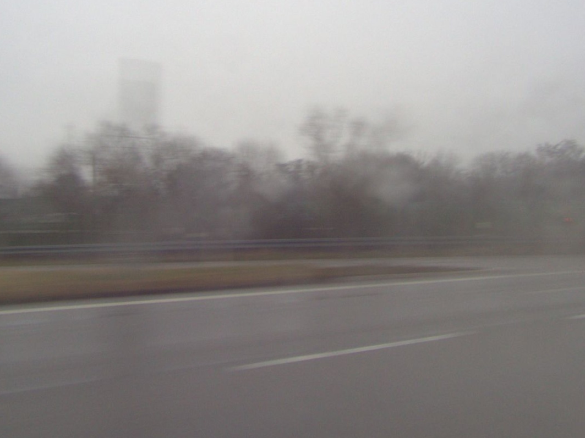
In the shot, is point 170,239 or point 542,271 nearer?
point 542,271

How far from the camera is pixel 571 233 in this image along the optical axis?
84.4ft

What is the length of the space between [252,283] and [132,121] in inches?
213

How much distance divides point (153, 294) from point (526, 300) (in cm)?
644

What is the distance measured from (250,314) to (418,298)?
334 cm

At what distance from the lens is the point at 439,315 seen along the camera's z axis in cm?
824

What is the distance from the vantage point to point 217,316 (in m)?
7.44

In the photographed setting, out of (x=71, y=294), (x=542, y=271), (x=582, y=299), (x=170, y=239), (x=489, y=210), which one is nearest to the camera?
(x=71, y=294)

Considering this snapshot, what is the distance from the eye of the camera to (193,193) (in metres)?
26.5

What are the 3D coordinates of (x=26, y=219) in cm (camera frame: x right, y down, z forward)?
(-1321, 2, 2559)

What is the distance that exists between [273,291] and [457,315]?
341 cm

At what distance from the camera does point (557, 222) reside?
85.4 ft

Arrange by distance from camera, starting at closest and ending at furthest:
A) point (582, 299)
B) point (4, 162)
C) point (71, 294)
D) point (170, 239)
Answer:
point (71, 294)
point (582, 299)
point (170, 239)
point (4, 162)

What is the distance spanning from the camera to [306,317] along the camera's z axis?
7837mm

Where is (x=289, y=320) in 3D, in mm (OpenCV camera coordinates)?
(-54, 1331, 7473)

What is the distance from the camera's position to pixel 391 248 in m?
22.9

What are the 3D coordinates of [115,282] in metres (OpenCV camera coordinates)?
(-3.39, 1.18, 10.07)

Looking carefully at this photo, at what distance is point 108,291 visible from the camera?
9243mm

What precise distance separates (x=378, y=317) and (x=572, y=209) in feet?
71.5

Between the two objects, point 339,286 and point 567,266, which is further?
point 567,266

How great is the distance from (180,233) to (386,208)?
10345mm

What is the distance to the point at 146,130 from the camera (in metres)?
11.1
